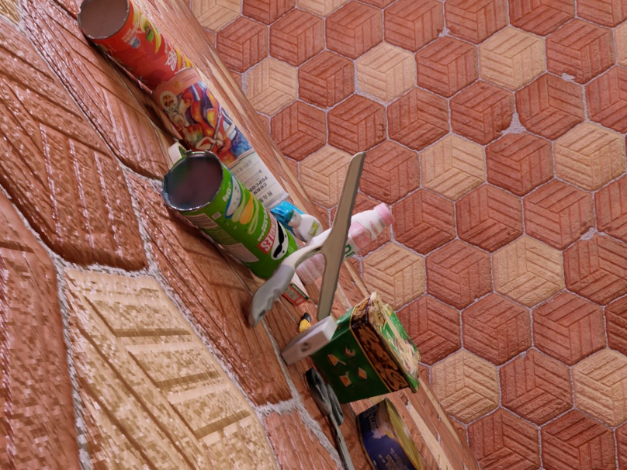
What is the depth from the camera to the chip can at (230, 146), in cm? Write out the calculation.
Edges: (172, 76), (270, 209)
Physical size across the line of sight ≈ 21.7 cm
Size in the image = √((270 - 172)² + (209 - 76)²) = 165 px
Focal length ≈ 710 px
Depth = focal length · physical size / size in the image = 710 · 21.7 / 165 = 93.4 cm
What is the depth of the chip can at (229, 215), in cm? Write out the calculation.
Edges: (174, 163), (278, 267)
Physical size across the line of sight ≈ 16.5 cm
Size in the image = √((278 - 174)² + (267 - 163)²) = 147 px
Depth = focal length · physical size / size in the image = 710 · 16.5 / 147 = 79.7 cm
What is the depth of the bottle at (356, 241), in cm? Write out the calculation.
Edges: (296, 272), (391, 210)
Physical size across the line of sight ≈ 20.2 cm
Size in the image = √((391 - 296)² + (272 - 210)²) = 113 px
Depth = focal length · physical size / size in the image = 710 · 20.2 / 113 = 126.9 cm
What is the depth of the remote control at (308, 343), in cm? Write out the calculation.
Edges: (282, 358), (336, 323)
Physical size across the line of sight ≈ 7.5 cm
Size in the image = √((336 - 282)² + (358 - 323)²) = 64 px
Depth = focal length · physical size / size in the image = 710 · 7.5 / 64 = 83.2 cm
